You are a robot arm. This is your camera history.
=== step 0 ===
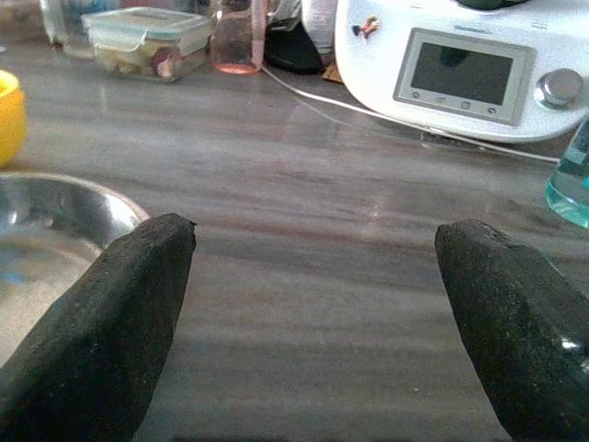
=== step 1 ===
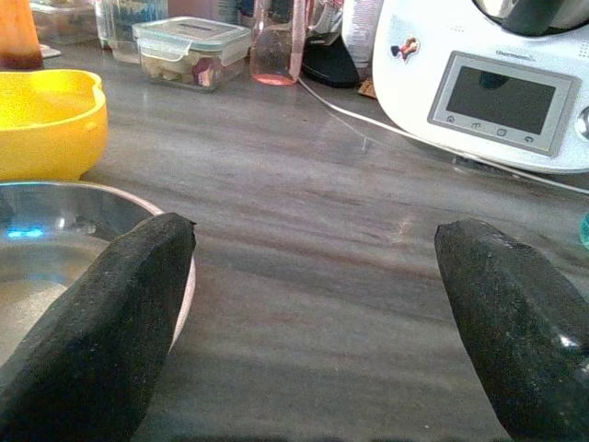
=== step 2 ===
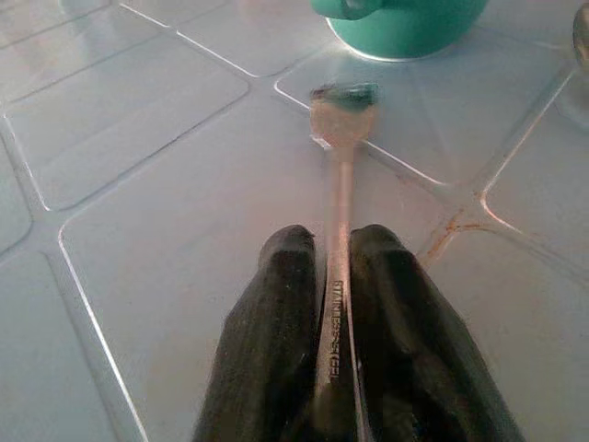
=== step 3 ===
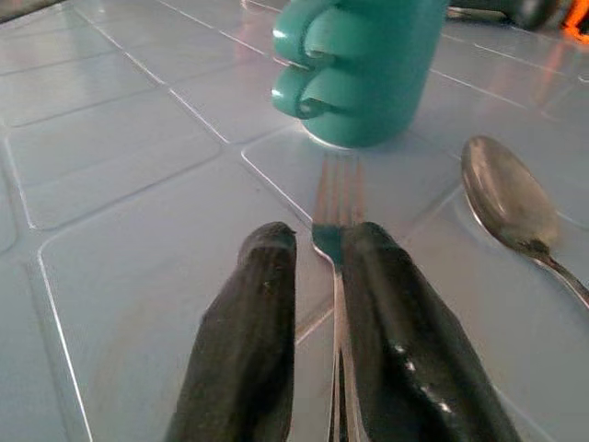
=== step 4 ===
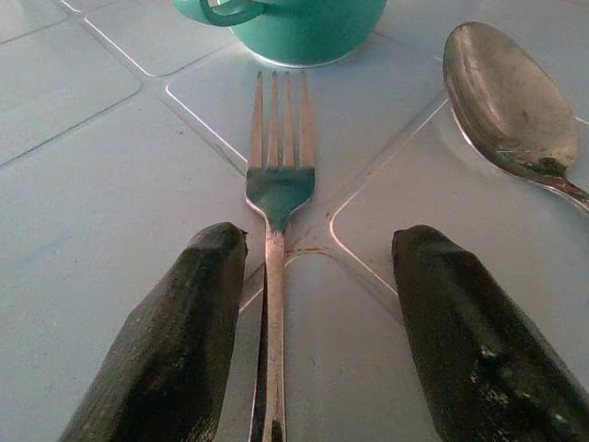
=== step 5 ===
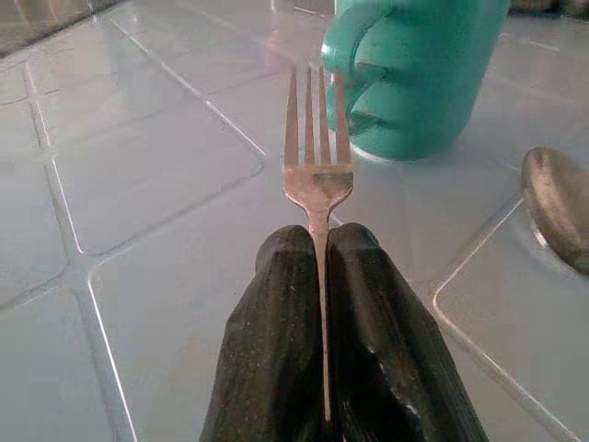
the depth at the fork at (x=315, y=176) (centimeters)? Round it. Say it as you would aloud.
twelve centimetres

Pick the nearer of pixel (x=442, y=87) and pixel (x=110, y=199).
pixel (x=442, y=87)

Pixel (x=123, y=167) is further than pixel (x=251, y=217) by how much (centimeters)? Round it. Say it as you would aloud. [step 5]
three centimetres

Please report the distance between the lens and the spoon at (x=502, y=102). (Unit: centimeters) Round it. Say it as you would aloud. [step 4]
twelve centimetres

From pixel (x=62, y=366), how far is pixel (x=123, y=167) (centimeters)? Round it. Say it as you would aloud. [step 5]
twelve centimetres

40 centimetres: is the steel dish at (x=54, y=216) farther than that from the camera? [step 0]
no

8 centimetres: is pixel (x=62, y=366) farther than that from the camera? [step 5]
yes

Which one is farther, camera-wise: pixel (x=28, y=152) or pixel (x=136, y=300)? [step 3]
pixel (x=28, y=152)

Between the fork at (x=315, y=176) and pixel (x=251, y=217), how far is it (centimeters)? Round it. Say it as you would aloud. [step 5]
six centimetres

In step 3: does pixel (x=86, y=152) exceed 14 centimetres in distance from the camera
yes

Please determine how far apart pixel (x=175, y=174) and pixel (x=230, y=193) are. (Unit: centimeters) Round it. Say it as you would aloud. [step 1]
five centimetres

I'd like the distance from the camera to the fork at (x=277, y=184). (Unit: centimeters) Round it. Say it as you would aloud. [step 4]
twelve centimetres

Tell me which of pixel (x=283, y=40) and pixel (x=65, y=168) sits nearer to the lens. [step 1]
pixel (x=65, y=168)

